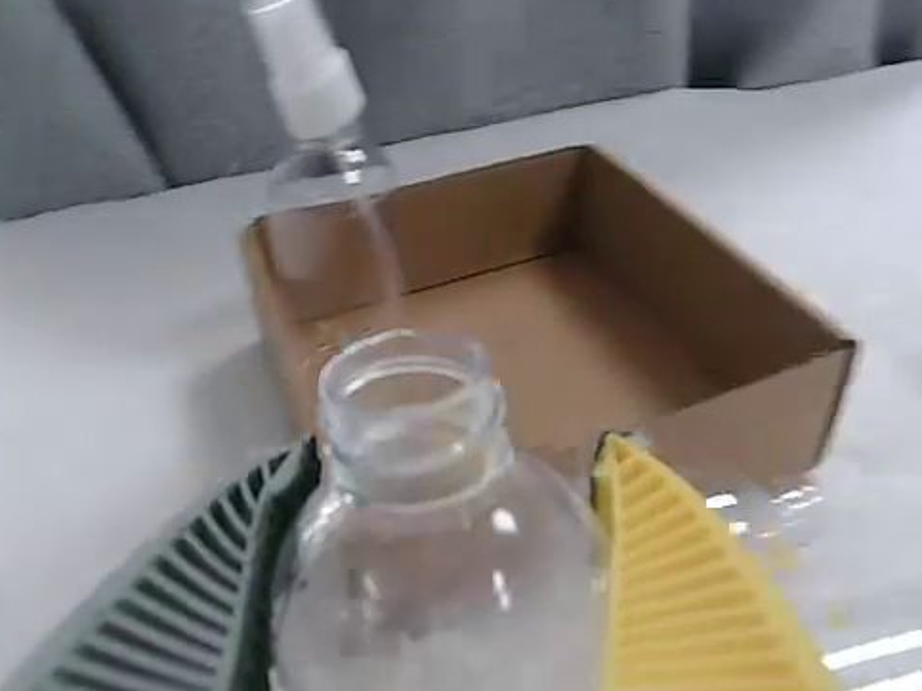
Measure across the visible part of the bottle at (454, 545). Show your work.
True size: about 4.0 cm
Endpoints: (291, 538), (602, 553)
Size in the image = sqrt((602 - 291)^2 + (553 - 538)^2) = 311 px
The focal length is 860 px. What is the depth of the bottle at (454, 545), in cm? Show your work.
Depth = focal length * true size / size in the image = 860 * 4.0 / 311 = 11.1 cm
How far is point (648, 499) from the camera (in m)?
0.111
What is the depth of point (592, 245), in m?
0.449
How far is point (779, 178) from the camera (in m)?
0.498
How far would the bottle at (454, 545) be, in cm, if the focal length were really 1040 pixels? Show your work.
Depth = focal length * true size / size in the image = 1040 * 4.0 / 311 = 13.4 cm
